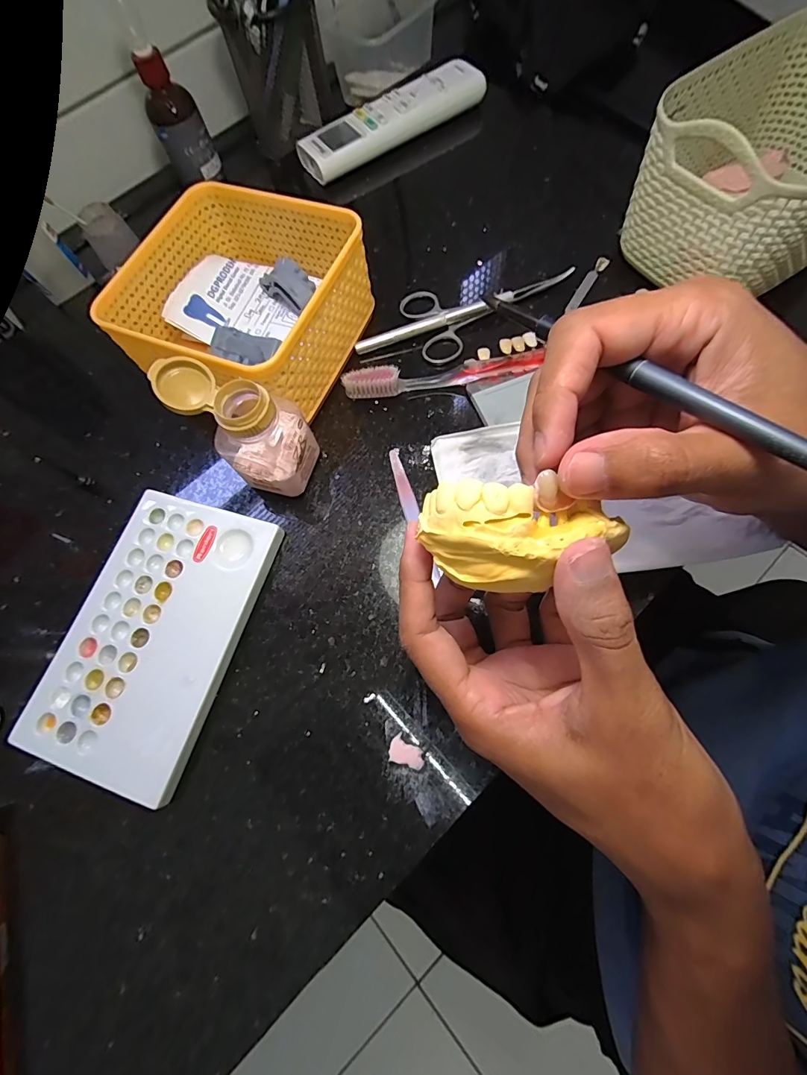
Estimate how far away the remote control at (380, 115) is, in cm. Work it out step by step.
Edges: (302, 167), (482, 71)
Physical span across the line of sight ≈ 18.1 cm
Span in pixels = √((482 - 302)² + (167 - 71)²) = 204 px
Focal length ≈ 420 px
Distance = focal length × physical span / span in pixels = 420 × 18.1 / 204 = 37.3 cm
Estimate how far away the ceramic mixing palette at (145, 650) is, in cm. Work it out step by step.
Edges: (213, 507), (90, 783)
Physical span across the line of sight ≈ 17.2 cm
Span in pixels = √((213 - 90)² + (783 - 507)²) = 302 px
Distance = focal length × physical span / span in pixels = 420 × 17.2 / 302 = 23.9 cm
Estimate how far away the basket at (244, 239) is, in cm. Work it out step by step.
Edges: (126, 260), (364, 331)
Physical span across the line of sight ≈ 16.7 cm
Span in pixels = √((364 - 126)² + (331 - 260)²) = 248 px
Distance = focal length × physical span / span in pixels = 420 × 16.7 / 248 = 28.3 cm
